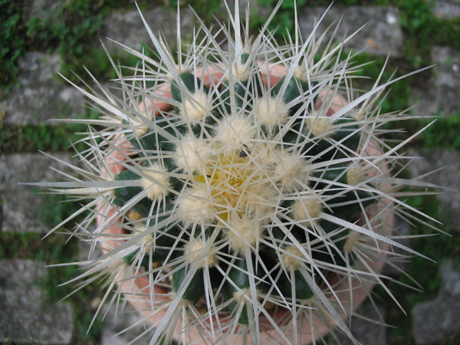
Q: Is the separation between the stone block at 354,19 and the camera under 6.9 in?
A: No
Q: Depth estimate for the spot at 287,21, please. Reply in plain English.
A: I'd say 14.6 in.
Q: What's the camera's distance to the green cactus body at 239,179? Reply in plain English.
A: Maybe 7.9 in.
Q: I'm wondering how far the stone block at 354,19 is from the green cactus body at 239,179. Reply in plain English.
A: Roughly 9.2 in.
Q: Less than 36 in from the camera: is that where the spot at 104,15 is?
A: Yes
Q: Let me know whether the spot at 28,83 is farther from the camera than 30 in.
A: No
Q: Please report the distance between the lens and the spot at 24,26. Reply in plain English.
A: 14.9 in or so.
